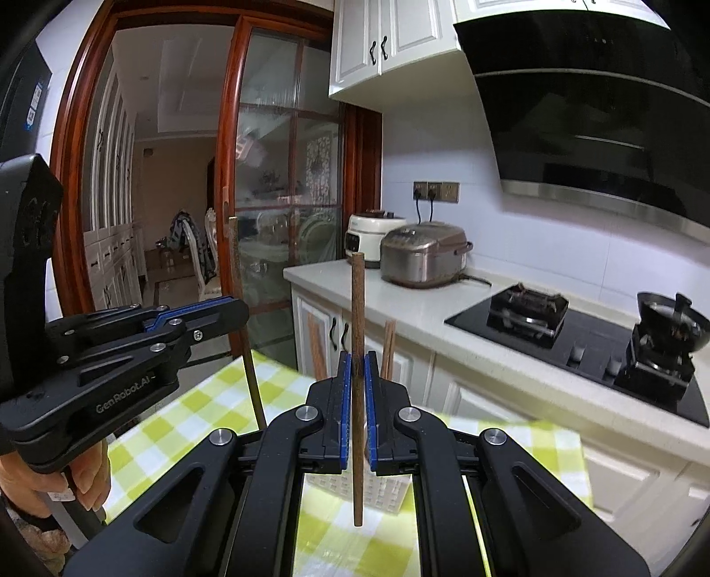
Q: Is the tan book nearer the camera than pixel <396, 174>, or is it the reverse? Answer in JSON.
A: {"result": null}
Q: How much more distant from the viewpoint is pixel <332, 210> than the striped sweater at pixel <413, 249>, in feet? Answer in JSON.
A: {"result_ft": null}
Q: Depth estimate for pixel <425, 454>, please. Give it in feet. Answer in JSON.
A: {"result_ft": 0.2}
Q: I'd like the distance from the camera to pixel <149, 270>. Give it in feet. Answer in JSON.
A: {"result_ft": 13.4}
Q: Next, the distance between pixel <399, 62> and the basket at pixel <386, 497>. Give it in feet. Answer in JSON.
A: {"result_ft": 3.9}
